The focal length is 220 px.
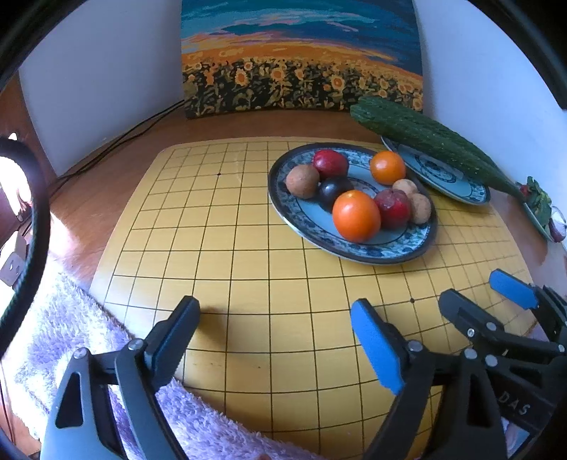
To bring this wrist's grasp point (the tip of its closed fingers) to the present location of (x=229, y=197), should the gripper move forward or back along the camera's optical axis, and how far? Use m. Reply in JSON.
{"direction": "forward", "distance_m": 0.049}

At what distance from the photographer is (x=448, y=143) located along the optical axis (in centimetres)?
18.2

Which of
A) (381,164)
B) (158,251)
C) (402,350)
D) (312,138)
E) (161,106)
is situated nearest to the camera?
(402,350)

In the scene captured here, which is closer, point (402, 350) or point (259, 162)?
point (402, 350)

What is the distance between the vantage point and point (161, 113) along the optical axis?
34.3cm

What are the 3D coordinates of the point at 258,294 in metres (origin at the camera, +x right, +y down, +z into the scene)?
(-0.009, 0.032, 0.127)

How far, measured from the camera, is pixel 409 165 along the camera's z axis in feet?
0.628

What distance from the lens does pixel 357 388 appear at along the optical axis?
91 millimetres

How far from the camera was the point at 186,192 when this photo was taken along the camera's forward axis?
7.29 inches

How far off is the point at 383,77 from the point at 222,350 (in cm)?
50.1

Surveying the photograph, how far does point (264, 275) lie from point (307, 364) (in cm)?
6.0

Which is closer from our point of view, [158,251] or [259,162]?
[158,251]

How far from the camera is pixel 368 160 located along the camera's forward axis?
20.7 cm

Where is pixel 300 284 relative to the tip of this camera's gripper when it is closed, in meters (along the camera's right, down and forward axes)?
(0.017, -0.008, 0.000)

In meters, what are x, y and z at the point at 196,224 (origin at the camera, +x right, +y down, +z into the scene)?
(-0.060, -0.013, 0.161)

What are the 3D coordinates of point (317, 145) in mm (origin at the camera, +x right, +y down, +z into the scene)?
(45, -100, 208)

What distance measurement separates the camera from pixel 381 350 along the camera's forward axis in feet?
0.231

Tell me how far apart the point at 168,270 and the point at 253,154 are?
152mm

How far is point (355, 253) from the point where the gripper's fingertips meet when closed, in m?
0.059

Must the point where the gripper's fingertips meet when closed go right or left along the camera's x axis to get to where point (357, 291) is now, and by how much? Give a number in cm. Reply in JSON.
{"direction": "right", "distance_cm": 5.3}

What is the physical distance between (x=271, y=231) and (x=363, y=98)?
0.854 feet

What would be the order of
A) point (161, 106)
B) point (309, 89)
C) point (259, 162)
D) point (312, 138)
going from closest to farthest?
1. point (259, 162)
2. point (312, 138)
3. point (309, 89)
4. point (161, 106)

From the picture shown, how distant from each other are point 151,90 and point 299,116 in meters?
0.309

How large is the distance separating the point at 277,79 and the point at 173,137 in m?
0.203

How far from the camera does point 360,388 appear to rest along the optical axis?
0.090 m

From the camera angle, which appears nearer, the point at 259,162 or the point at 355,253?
the point at 355,253

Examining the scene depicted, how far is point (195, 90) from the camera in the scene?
29.4cm
